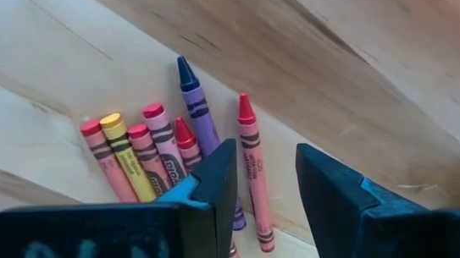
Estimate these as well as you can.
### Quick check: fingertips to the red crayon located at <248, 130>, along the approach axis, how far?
0.5 in

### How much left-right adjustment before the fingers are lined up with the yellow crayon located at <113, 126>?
left 2.6 in

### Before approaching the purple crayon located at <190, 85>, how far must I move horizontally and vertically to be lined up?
left 1.3 in, then up 1.0 in

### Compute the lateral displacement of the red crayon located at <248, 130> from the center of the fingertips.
left 0.4 in

